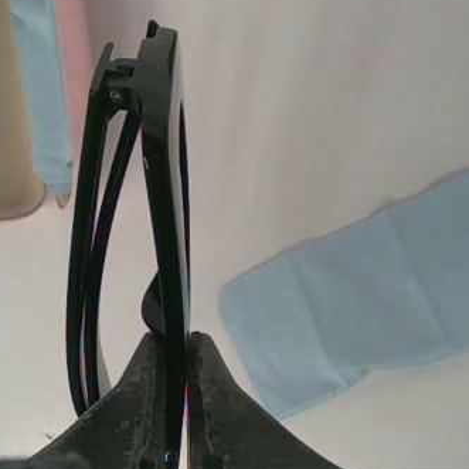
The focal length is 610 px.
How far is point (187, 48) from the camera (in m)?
0.30
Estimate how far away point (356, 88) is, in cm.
27.3
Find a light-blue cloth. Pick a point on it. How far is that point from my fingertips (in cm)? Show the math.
Where the fingertips would meet: at (177, 344), depth ≈ 14.9 cm
Light-blue cloth: at (424, 284), depth ≈ 25.8 cm
Ahead = object depth − fingertip depth = 25.8 − 14.9 = 10.9 cm
Right of the fingertips ≈ 10.3 cm
Down from the fingertips ≈ -1.3 cm
Straight-line distance = √(ahead² + right² + down²) = √(10.9² + 10.3² + (-1.3)²) = 15.1 cm
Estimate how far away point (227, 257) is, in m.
0.29
